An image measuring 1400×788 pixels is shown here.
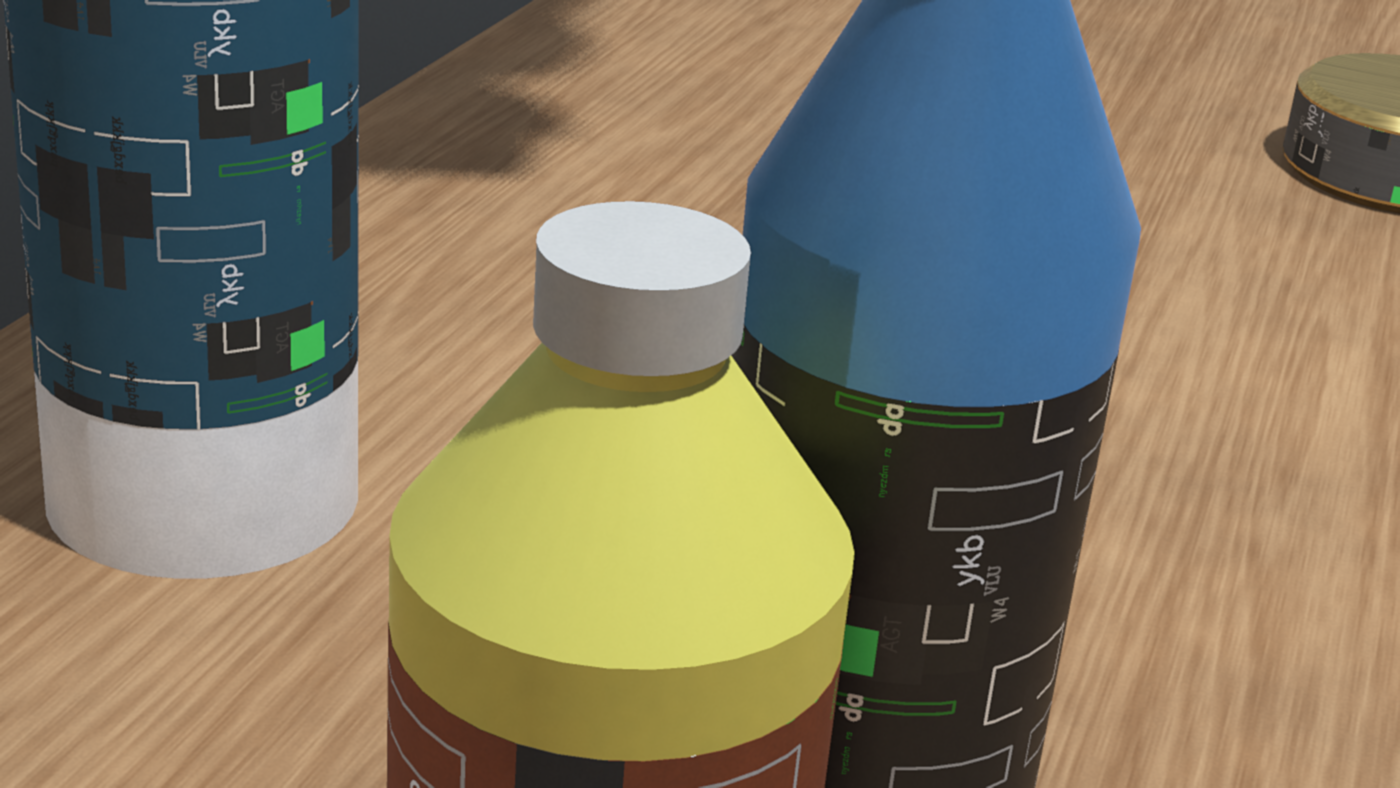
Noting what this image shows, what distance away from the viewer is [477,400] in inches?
22.66

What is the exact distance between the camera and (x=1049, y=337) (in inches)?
12.83

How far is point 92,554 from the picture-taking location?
0.491m

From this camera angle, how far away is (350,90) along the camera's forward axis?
18.31 inches

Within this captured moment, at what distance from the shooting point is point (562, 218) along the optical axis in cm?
29.8

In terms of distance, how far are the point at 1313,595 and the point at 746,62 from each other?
0.396m

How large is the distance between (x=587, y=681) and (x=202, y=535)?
22.2cm

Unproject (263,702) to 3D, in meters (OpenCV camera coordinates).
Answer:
(-0.094, 0.066, 0.449)

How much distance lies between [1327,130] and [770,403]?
1.557 feet

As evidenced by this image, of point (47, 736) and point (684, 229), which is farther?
point (47, 736)

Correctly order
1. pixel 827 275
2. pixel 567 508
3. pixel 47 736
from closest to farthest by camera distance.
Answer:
pixel 567 508 < pixel 827 275 < pixel 47 736

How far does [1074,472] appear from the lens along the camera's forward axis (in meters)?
0.346

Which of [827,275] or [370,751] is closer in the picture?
[827,275]

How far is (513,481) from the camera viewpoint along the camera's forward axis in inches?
11.49

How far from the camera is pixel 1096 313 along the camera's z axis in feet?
1.085

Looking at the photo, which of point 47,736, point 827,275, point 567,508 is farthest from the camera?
point 47,736

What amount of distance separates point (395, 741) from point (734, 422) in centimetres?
7.4

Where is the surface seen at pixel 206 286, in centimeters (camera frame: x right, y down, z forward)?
(-10.7, -2.3, 45.4)

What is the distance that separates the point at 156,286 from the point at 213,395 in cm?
2.9

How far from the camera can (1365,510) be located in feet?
1.836

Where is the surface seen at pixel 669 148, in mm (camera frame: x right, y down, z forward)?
(-11, -89, 754)

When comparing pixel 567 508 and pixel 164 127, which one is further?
pixel 164 127

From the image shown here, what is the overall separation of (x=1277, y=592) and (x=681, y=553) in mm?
276
